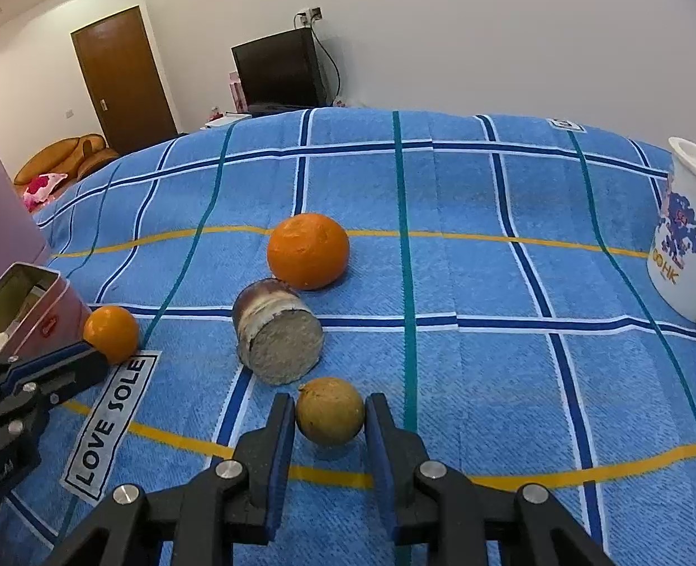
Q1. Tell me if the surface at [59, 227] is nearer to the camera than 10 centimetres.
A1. No.

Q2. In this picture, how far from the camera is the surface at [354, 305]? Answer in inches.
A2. Roughly 7.2 inches.

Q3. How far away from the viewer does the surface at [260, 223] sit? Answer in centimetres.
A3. Roughly 25.0 centimetres.

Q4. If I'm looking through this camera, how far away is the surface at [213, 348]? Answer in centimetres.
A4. Roughly 17.0 centimetres.

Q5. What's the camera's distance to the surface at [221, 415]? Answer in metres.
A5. Roughly 0.138 metres.

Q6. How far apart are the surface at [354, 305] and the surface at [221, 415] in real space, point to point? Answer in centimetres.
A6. Roughly 8.9 centimetres.

